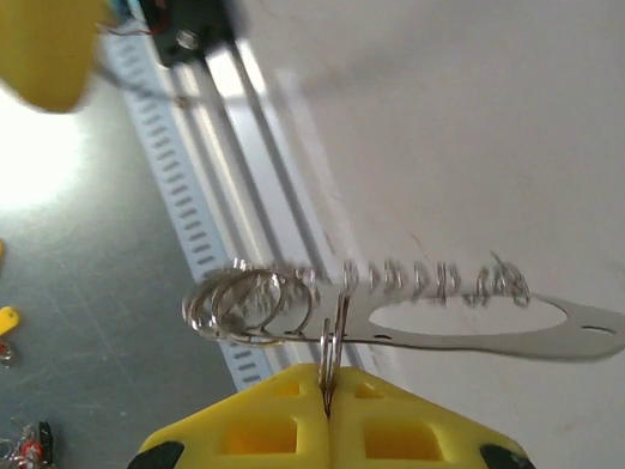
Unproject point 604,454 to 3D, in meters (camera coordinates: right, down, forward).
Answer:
(0.201, 0.152, 0.321)

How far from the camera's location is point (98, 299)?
17.99 inches

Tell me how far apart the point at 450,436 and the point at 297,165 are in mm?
316

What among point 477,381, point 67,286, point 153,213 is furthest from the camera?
point 67,286

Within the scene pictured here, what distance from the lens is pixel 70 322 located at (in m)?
0.47

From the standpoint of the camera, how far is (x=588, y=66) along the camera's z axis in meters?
0.29

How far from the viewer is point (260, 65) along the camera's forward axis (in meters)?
0.37

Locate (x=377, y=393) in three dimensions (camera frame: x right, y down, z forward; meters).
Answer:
(0.011, 0.027, 0.080)

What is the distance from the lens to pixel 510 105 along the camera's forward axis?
1.019 feet

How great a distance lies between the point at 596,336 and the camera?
31.2 cm

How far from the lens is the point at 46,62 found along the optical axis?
6.2 cm

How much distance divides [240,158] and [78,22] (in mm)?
324

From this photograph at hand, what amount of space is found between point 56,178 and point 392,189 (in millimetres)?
325

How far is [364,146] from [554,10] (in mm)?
153

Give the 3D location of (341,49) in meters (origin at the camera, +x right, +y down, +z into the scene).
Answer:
(0.022, -0.137, 0.344)

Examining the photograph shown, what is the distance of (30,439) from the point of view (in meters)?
0.51

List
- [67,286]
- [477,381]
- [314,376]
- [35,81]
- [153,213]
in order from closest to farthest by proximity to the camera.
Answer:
[35,81]
[314,376]
[477,381]
[153,213]
[67,286]

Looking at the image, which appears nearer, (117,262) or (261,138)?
(261,138)

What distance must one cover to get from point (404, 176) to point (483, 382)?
16.1 cm

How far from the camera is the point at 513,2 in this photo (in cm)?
30.2

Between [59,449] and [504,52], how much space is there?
560 mm

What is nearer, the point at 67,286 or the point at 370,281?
the point at 370,281

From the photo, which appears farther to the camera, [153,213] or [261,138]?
[153,213]
